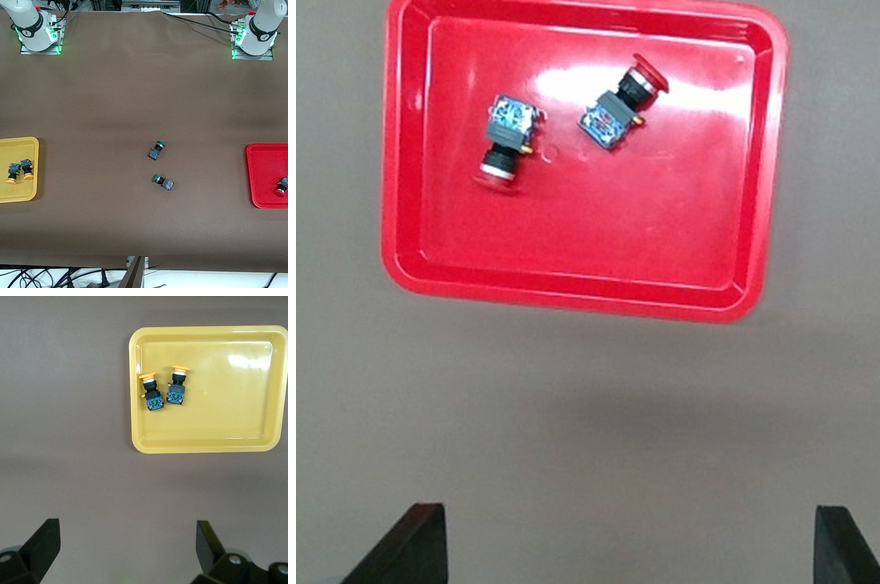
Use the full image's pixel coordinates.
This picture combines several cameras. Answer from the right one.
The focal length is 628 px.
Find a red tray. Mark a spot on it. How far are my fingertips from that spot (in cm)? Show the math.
Where the fingertips would meet: pixel (632, 519), depth ≈ 16.4 cm
Red tray: pixel (633, 211), depth ≈ 55.8 cm
Ahead = object depth − fingertip depth = 55.8 − 16.4 = 39.4 cm
Right of the fingertips ≈ -2.4 cm
Down from the fingertips ≈ -12.5 cm
Distance = √(ahead² + right² + down²) = √(39.4² + (-2.4)² + (-12.5)²) = 41.4 cm
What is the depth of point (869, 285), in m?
0.564
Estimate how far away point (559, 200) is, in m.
0.559
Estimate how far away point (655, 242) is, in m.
0.562
